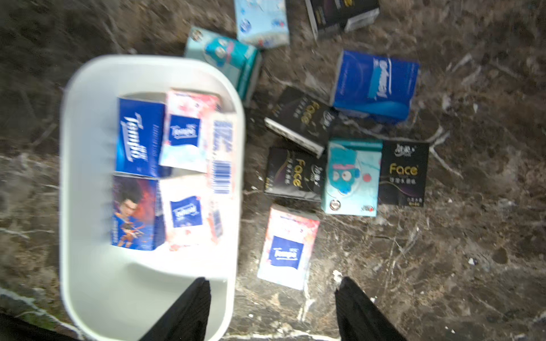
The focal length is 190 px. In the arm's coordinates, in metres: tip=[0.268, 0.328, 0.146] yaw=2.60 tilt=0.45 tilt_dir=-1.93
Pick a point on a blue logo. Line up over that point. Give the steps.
Blue logo: pixel (287, 247)
Going straight down, the gripper lands at: (280, 224)
Gap right in the image ≈ 0.008 m
Gap up in the image ≈ -0.023 m
Image right, in the arm's axes = (cos(yaw), sin(yaw)) = (cos(2.60), sin(2.60)) = (-0.857, 0.516)
Image up, in the arm's axes = (-sin(yaw), cos(yaw)) = (-0.516, -0.857)
Move = gap right × image right + gap up × image up = 0.008 × (-0.857, 0.516) + (-0.023) × (-0.516, -0.857) = (0.005, 0.024) m
Target = tip + move = (0.268, 0.328) + (0.005, 0.024) = (0.273, 0.352) m
Length of the move = √(0.005² + 0.024²) = 0.025 m
Lined up before moving (within 0.02 m)? 0.025 ≥ 0.02, so no
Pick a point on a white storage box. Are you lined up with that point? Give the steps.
White storage box: pixel (88, 147)
Going straight down, the gripper lands at: (280, 224)
Gap right in the image ≈ -0.186 m
Gap up in the image ≈ 0.072 m
Image right, in the arm's axes = (cos(yaw), sin(yaw)) = (cos(2.60), sin(2.60)) = (-0.857, 0.516)
Image up, in the arm's axes = (-sin(yaw), cos(yaw)) = (-0.516, -0.857)
Move = gap right × image right + gap up × image up = -0.186 × (-0.857, 0.516) + 0.072 × (-0.516, -0.857) = (0.122, -0.158) m
Target = tip + move = (0.268, 0.328) + (0.122, -0.158) = (0.390, 0.170) m
Length of the move = √(0.122² + (-0.158)²) = 0.200 m
Lined up (within 0.02 m)? 0.200 ≥ 0.02, so no
